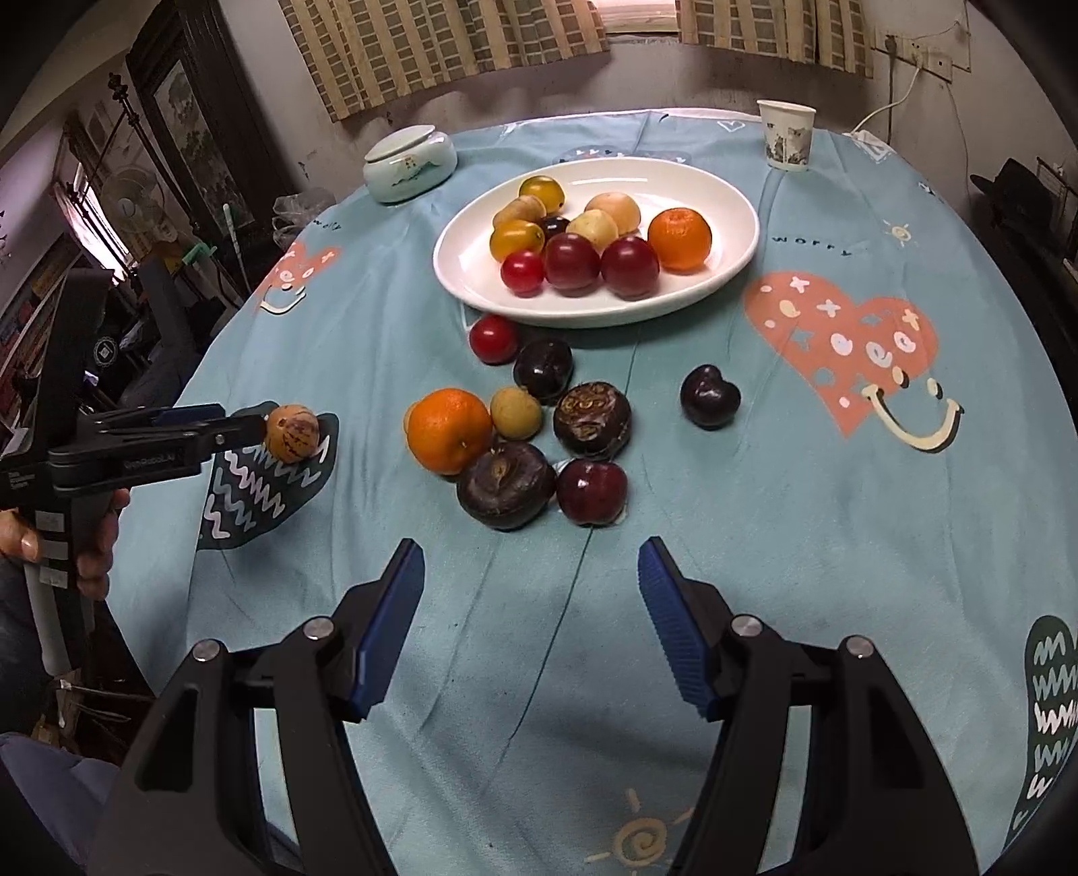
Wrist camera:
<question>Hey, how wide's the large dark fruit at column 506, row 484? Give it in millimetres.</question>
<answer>44 millimetres</answer>
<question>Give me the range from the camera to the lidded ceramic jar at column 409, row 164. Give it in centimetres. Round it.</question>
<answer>43 centimetres</answer>
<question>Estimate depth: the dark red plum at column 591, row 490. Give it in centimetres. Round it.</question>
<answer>18 centimetres</answer>
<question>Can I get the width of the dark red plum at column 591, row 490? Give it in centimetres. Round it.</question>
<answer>3 centimetres</answer>
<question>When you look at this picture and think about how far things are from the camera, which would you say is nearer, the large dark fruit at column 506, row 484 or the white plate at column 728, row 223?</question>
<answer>The large dark fruit</answer>
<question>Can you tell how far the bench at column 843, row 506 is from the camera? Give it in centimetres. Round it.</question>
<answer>16 centimetres</answer>
